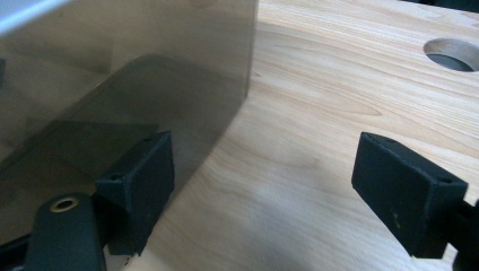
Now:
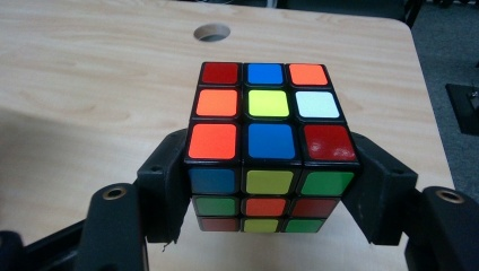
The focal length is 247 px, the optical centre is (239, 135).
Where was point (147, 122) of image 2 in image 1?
hidden
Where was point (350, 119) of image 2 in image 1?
out of view
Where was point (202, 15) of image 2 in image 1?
[422, 21]
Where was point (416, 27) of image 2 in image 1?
out of view
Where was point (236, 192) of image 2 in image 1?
moved
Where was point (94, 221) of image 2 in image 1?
on the gripper
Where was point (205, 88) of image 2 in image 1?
moved
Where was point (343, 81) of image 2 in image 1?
out of view
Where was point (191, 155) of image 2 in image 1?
moved
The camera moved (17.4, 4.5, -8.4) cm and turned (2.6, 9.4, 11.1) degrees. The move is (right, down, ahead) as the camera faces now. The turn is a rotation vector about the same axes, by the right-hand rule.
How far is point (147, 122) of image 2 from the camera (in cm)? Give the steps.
Match in image 1: hidden, so can't triangulate
Estimated depth ≈ 23.0 cm
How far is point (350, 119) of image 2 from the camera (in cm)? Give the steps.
Match in image 1: out of view, so can't triangulate
Estimated depth ≈ 22.0 cm
